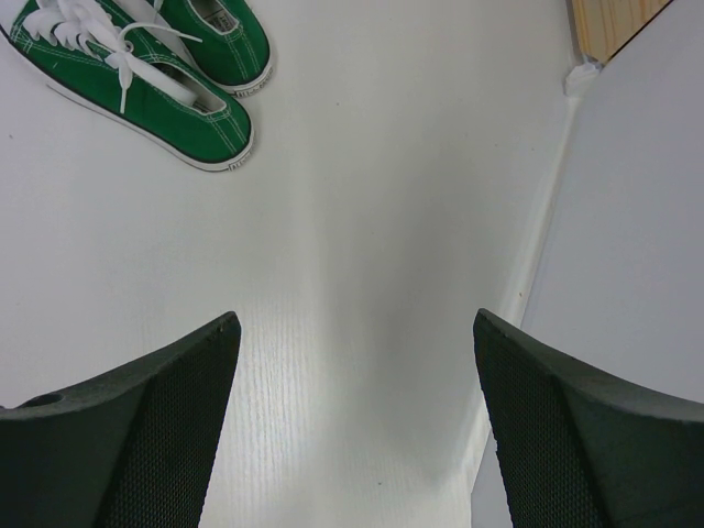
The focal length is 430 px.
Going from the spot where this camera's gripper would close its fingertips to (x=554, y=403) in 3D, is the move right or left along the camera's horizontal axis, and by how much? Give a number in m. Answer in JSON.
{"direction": "right", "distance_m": 0.041}

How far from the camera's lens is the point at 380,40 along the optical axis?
39.8 cm

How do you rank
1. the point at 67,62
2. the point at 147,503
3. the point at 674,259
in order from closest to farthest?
the point at 147,503, the point at 674,259, the point at 67,62

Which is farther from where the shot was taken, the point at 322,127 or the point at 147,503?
the point at 322,127

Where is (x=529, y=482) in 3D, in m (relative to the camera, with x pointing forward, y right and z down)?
(0.100, 0.040, 0.051)

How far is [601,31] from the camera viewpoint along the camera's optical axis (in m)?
0.365

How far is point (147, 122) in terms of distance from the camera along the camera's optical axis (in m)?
0.345

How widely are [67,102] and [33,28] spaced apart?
5.8 cm

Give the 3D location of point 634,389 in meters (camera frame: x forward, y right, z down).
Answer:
(0.080, 0.052, 0.023)

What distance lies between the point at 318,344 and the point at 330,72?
24.5cm

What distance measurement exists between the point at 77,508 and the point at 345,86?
383 mm

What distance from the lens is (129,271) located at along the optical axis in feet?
1.185

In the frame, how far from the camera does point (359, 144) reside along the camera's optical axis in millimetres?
386

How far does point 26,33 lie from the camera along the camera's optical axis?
34.4cm

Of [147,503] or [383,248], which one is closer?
[147,503]

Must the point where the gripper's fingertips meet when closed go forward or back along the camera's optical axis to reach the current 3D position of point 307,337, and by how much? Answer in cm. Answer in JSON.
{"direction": "forward", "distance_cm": 21.4}

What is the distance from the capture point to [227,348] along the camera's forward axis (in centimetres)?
13.5

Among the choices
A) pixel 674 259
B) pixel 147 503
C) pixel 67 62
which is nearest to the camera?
pixel 147 503

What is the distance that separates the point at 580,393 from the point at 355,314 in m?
0.294

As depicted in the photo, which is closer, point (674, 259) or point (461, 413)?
point (674, 259)

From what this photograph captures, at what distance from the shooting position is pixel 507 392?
11.3 centimetres

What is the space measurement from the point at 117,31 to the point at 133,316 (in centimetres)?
21.9

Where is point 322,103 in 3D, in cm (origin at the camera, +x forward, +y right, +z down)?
(38.8, -3.2, -14.6)

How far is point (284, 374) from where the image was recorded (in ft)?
1.178

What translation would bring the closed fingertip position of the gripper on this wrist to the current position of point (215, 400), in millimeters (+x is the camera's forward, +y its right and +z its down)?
(-26, -39, 20)

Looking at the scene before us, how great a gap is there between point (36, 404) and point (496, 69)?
43.0cm

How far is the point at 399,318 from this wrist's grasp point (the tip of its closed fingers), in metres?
0.226
